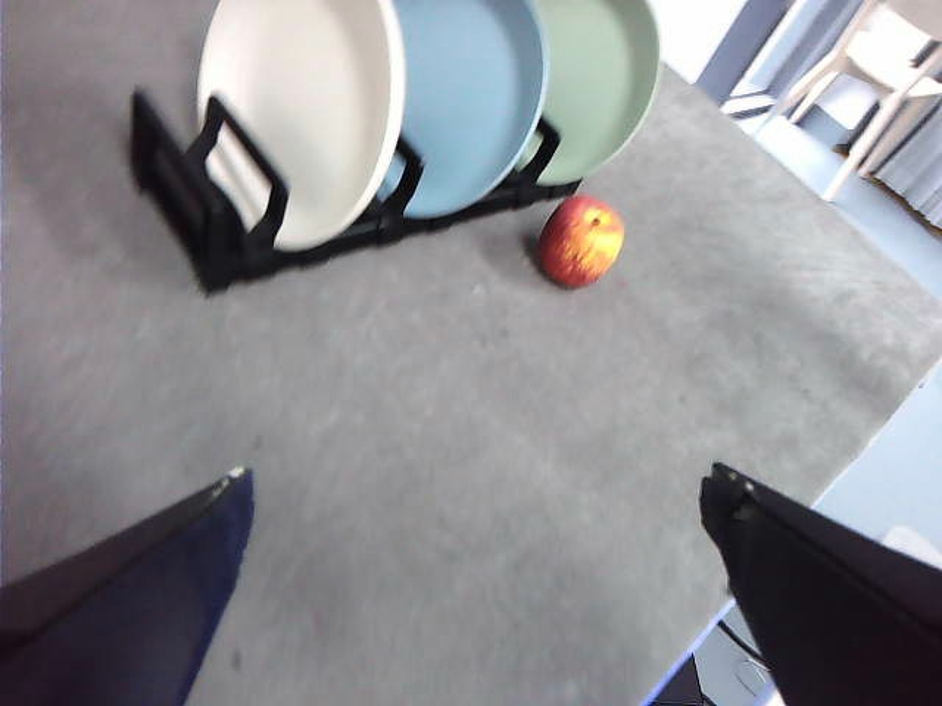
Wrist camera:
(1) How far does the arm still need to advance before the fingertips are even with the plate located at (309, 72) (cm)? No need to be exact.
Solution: 41 centimeters from the fingertips.
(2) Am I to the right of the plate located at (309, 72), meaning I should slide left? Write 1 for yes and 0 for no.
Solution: 1
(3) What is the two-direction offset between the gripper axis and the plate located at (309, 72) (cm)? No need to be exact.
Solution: It's 12 centimeters to the left and 9 centimeters up in the gripper's frame.
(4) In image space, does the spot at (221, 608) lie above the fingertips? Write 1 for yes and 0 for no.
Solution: 0.
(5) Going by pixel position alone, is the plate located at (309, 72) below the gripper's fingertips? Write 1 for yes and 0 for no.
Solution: 0.
